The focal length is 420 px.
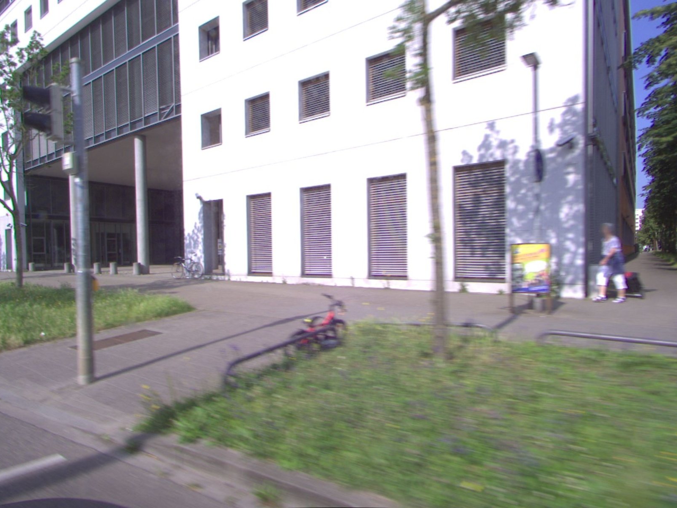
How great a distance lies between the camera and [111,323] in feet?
25.7

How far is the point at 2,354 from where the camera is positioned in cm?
625

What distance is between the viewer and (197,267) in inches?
695

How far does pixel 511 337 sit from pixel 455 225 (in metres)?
5.48

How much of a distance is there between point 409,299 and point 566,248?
3.72 meters

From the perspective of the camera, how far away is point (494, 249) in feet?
34.7

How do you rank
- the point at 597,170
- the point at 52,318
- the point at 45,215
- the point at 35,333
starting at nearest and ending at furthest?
the point at 35,333 < the point at 52,318 < the point at 597,170 < the point at 45,215

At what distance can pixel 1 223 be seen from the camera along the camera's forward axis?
32642 millimetres

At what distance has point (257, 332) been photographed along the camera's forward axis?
22.7 feet

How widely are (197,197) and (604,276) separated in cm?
1489

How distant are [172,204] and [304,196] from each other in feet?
101

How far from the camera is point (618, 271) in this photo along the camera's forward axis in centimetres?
857

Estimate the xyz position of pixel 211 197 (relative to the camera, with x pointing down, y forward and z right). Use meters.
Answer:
(-2.21, 17.10, -5.22)

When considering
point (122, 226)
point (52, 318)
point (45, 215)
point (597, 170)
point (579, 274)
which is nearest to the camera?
point (52, 318)

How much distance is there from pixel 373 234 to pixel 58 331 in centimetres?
837

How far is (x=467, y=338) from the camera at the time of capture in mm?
5453

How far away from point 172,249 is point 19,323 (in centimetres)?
3535

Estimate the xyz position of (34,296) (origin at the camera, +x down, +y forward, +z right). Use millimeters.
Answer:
(1134, 11428, -8383)

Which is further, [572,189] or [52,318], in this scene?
[572,189]

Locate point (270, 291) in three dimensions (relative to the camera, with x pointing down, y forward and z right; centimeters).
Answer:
(110, 1265, -208)

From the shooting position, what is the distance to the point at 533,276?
7604mm

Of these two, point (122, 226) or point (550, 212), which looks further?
point (122, 226)
